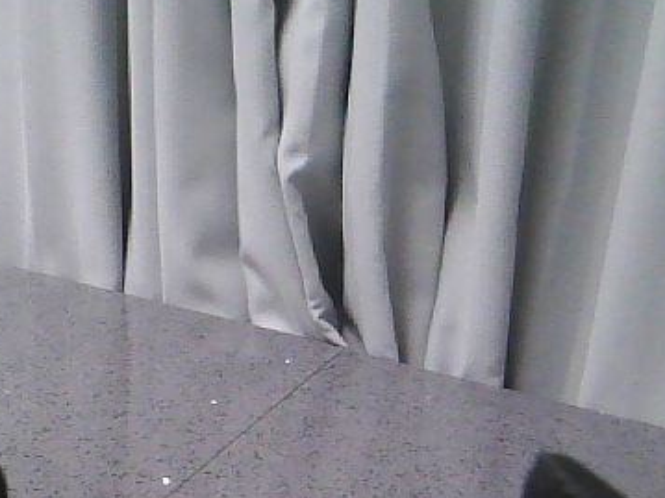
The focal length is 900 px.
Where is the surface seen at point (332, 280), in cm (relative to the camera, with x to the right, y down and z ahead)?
(0.0, 2.4, 67.9)

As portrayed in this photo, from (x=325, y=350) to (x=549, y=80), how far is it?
9.63 inches

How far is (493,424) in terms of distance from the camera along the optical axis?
1.900 ft

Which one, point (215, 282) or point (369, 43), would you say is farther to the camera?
point (215, 282)

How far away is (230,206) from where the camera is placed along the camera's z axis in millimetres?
713

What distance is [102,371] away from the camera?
1.993 feet

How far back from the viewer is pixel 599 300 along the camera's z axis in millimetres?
596

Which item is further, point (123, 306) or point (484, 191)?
point (123, 306)

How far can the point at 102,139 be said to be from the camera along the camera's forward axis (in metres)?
0.74

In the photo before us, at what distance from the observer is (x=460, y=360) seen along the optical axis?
2.131 ft

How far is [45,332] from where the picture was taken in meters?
0.66

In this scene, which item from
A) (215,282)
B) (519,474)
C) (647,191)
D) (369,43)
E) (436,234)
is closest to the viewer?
(519,474)

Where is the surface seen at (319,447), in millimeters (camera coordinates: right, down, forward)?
(-8, 117, 533)

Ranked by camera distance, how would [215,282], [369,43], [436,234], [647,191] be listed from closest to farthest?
[647,191], [369,43], [436,234], [215,282]

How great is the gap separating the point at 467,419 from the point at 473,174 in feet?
0.54

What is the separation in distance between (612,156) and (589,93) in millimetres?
43

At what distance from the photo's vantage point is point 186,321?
0.71 metres

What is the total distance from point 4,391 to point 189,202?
0.21 metres

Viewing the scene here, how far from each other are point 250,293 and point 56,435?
231 mm

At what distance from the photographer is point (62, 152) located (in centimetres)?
74.7

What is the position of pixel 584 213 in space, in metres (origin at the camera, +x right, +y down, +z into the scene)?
(0.166, -0.023, 0.614)

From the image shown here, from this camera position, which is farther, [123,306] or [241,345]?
[123,306]

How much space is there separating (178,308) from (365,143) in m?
0.22
